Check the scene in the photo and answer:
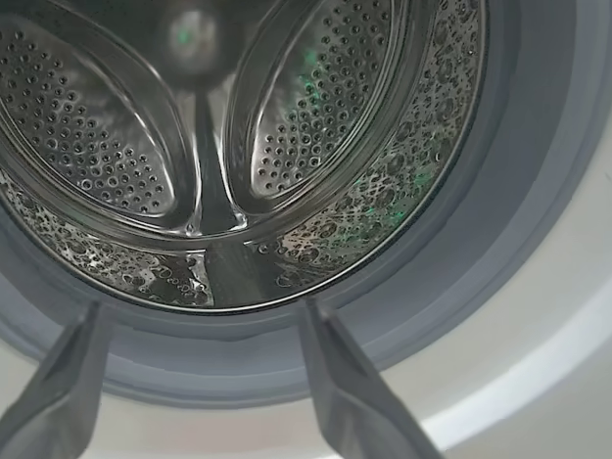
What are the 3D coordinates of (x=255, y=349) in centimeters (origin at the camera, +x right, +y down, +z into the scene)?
(-3.1, 7.5, 29.5)

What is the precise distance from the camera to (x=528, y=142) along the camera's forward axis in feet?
0.832

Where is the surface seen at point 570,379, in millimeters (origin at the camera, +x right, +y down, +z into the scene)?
(155, 90, 323)

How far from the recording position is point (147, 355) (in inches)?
10.51

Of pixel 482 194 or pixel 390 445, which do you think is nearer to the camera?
pixel 390 445

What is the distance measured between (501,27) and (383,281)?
0.489 feet

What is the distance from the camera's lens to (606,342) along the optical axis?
31.1 cm

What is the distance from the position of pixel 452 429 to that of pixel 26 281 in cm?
27.6

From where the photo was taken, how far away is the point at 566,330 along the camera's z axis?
0.317 meters

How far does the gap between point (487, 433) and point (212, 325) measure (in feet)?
0.608

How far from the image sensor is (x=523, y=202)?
260 mm

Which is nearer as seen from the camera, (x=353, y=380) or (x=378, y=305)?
(x=353, y=380)

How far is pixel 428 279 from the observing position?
290 millimetres

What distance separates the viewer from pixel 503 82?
0.259 metres

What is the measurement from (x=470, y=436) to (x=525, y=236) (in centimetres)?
14.1

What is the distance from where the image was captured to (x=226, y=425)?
0.978 feet

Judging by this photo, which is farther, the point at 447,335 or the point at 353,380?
the point at 447,335

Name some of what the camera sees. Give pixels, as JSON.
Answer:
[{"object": "steel drum", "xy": [206, 83]}]
